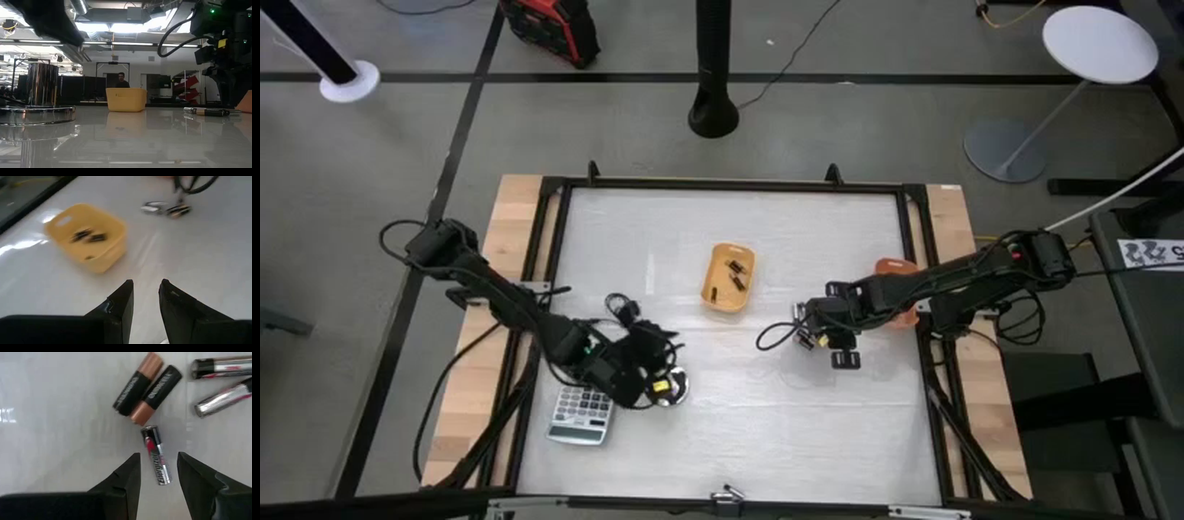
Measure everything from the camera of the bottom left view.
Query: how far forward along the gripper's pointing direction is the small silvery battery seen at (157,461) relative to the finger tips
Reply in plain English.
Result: The along-axis distance from the fingertips to the small silvery battery seen at (157,461) works out to 12 mm.
